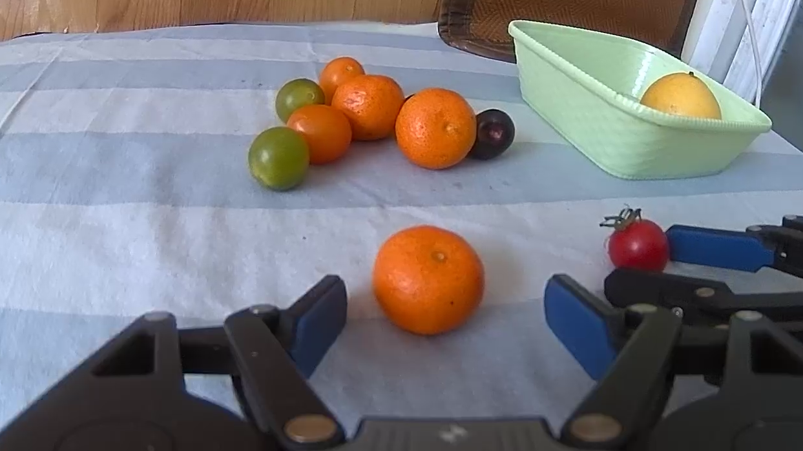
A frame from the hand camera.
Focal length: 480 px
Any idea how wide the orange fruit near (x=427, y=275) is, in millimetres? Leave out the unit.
37

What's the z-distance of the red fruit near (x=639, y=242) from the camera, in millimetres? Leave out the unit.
197

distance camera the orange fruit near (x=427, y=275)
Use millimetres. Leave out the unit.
151

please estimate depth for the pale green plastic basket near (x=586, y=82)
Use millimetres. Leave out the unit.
269

